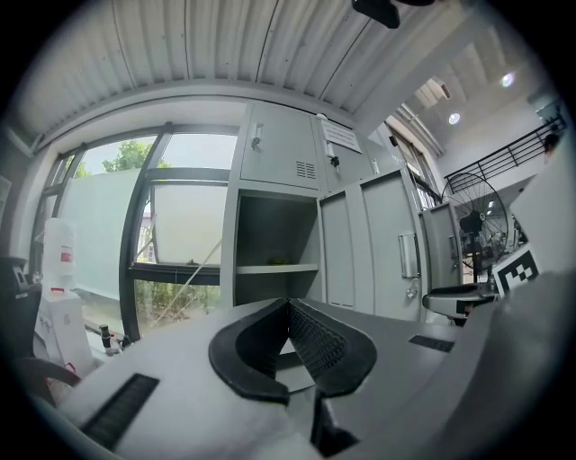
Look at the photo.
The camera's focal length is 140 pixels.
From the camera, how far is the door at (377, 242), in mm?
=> The camera is 281 mm from the door at (377, 242).
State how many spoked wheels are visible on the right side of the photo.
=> One wheel
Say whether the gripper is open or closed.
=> The gripper is slightly open.
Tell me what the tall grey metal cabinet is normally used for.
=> Storing things
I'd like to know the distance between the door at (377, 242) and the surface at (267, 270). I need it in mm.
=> I'd say 292 mm.
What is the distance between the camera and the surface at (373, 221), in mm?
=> I'd say 295 mm.
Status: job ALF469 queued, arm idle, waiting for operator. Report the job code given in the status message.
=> ALF469
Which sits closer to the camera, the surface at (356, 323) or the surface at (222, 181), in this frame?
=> It looks like the surface at (356, 323) is nearer.
